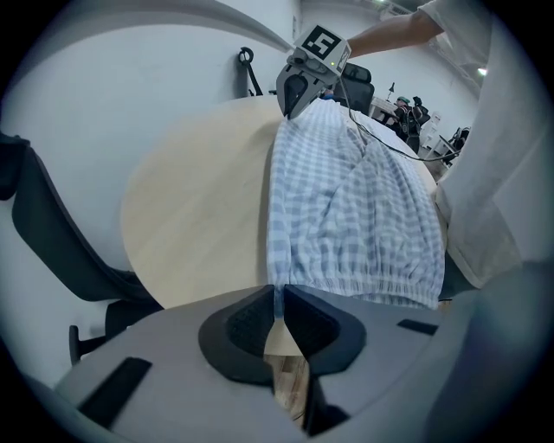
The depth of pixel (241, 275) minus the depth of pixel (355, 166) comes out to -87 mm.
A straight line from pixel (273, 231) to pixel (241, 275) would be 59 mm long.
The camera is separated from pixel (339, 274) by 127 mm.
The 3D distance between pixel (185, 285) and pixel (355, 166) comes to 323 mm.
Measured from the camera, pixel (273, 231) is 140 mm away.
